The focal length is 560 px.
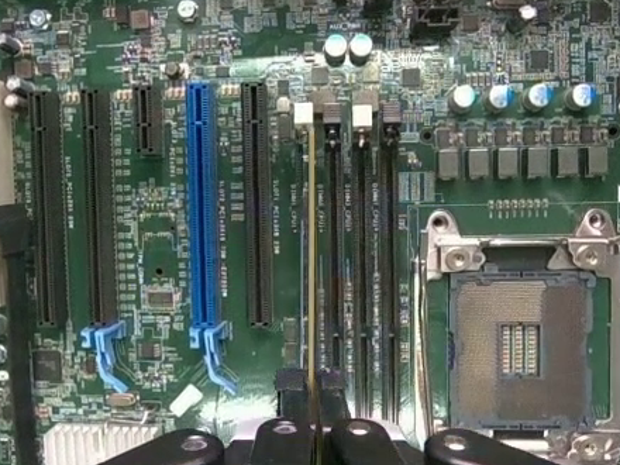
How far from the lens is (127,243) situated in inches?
8.39

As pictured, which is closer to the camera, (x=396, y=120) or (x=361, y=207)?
(x=396, y=120)

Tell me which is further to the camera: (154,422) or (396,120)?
(154,422)

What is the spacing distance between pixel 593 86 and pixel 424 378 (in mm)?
122

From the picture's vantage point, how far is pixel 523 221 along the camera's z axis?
0.21 m

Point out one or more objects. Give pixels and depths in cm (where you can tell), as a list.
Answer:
- open processor socket (526, 345): 20.9 cm
- ram (307, 237)

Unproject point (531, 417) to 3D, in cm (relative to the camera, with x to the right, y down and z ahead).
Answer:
(8.2, 6.8, 20.9)

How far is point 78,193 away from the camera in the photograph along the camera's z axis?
0.696 ft

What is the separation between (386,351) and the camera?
20.9 cm

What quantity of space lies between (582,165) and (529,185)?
0.063 feet

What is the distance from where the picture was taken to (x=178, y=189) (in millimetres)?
211

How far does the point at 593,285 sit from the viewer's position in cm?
20.4

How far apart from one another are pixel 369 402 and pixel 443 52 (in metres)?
0.13

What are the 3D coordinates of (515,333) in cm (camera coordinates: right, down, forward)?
(7.5, 3.7, 20.9)

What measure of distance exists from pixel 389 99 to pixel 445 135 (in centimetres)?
2.5

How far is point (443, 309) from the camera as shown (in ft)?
0.69

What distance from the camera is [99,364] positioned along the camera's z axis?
0.20m
